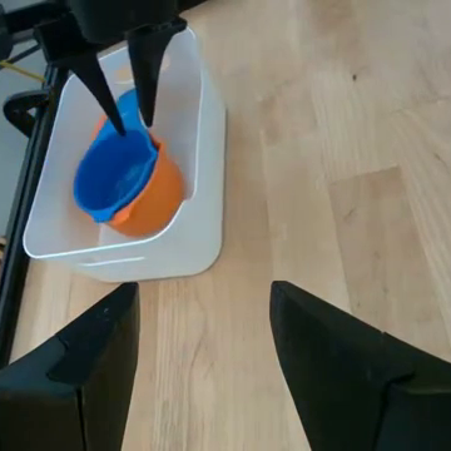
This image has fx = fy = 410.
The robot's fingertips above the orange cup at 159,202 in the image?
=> no
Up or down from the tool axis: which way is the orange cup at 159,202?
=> down
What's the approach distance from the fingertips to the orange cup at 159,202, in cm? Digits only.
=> 21.0
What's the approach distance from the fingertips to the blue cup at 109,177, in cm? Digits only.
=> 25.3
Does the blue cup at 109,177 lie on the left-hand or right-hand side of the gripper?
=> left
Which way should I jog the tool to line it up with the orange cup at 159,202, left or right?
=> left
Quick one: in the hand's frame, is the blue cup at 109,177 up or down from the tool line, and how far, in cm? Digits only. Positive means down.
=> 2.3
